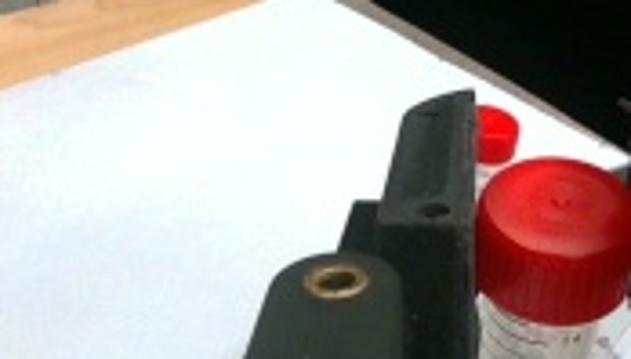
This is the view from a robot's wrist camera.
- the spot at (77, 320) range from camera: 333mm
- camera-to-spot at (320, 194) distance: 407mm
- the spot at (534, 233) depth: 90mm
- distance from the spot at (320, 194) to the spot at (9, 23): 250mm
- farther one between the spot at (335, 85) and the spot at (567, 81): the spot at (567, 81)
